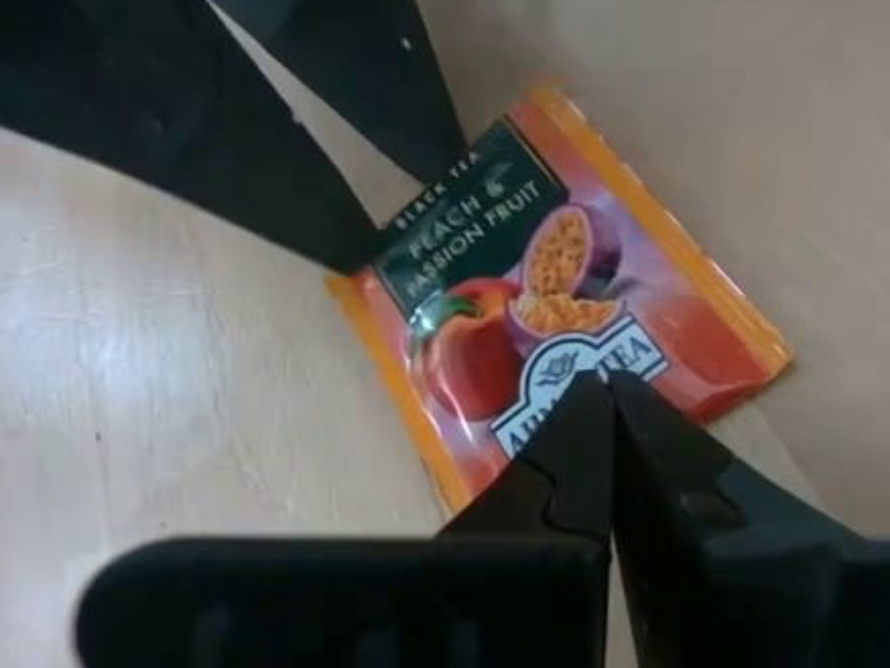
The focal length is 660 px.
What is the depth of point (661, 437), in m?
0.081
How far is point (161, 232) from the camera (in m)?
0.185
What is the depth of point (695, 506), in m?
0.065
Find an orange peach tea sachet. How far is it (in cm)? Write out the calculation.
Location: (543, 281)
Edge pixels: (418, 445), (670, 218)
Size in pixels = √((670 − 418)² + (445 − 218)²) = 339 px
Real size ≈ 6.3 cm
Depth = focal length × real size / size in pixels = 660 × 6.3 / 339 = 12.3 cm
